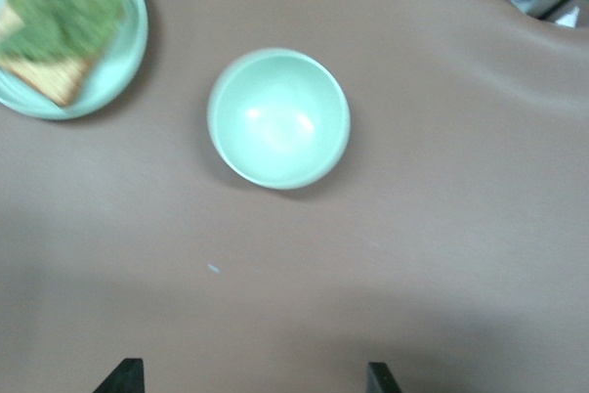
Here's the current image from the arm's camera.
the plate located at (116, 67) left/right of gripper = left
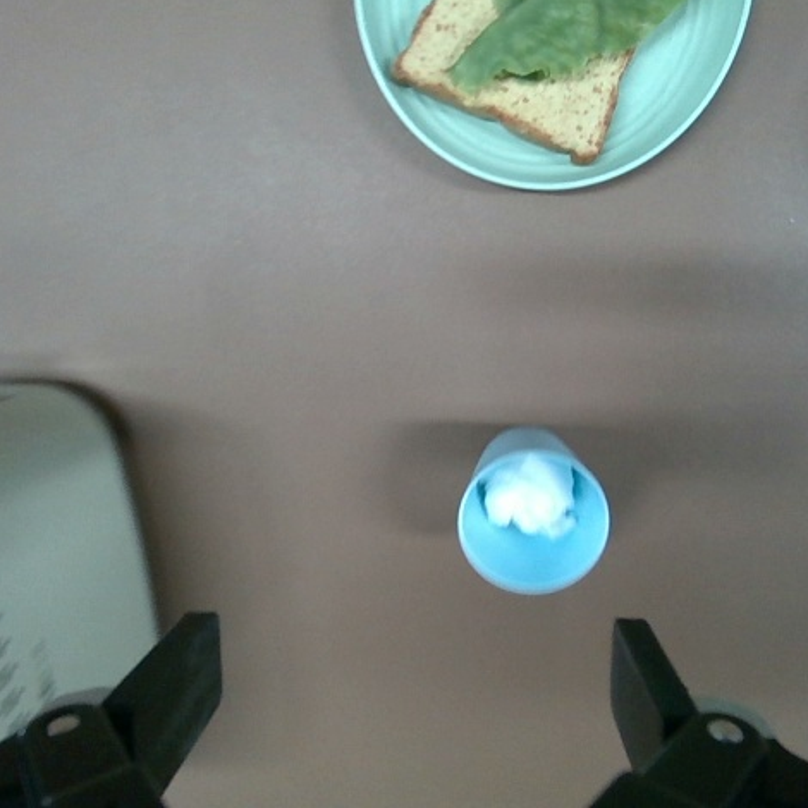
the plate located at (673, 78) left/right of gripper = right
